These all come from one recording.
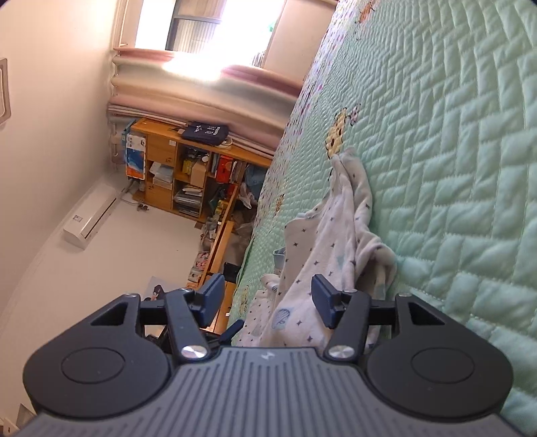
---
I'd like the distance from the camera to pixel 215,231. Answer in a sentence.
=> That's 2.35 m.
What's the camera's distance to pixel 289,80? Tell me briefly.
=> 1.96 m.
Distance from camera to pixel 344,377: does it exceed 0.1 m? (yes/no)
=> no
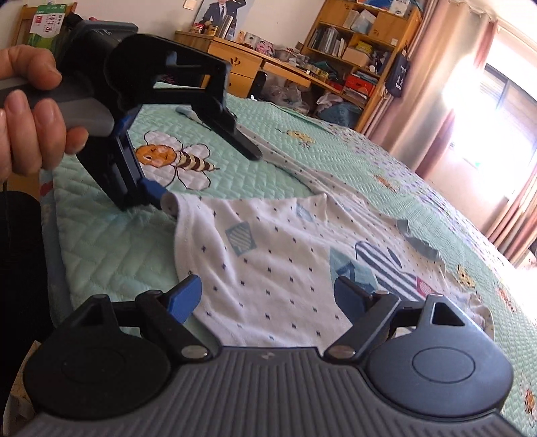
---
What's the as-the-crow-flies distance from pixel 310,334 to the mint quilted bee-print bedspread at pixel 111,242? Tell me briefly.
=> Straight line: 0.18 m.
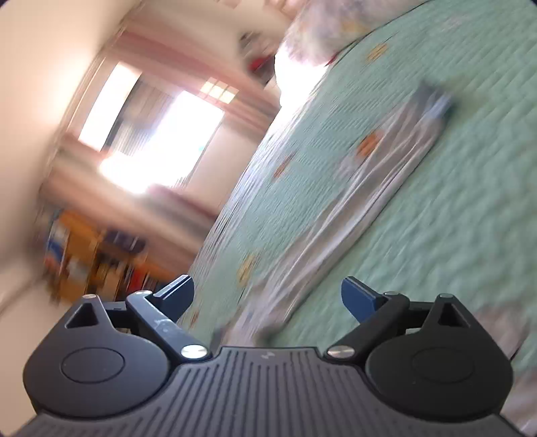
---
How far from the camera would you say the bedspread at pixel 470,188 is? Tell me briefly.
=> Depth: 0.14 m.
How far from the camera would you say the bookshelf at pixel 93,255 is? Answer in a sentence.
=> The depth is 1.99 m.
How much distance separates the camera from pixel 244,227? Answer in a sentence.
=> It's about 0.75 m away.
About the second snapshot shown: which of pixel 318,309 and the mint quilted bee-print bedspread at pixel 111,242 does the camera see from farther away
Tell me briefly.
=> Farther: pixel 318,309
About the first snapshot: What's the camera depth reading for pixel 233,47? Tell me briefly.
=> 2.33 m, roughly.
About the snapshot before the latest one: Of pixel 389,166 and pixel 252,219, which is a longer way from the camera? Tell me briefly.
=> Probably pixel 389,166.
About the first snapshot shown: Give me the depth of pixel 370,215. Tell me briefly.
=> About 0.17 m from the camera.
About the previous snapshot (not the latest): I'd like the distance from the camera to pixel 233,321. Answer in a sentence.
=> That's 0.18 m.
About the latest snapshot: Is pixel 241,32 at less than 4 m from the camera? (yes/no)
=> yes
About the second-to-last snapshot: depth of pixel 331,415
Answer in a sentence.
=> That's 0.04 m.
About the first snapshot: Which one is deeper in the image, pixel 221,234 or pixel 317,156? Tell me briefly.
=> Pixel 221,234.
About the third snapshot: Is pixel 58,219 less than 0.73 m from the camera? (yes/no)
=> no
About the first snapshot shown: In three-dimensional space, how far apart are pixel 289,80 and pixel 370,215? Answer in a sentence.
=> I'd say 2.17 m.
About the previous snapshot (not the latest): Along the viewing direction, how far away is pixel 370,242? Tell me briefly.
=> Around 0.37 m.
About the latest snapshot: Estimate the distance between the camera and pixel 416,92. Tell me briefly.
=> Approximately 0.24 m.
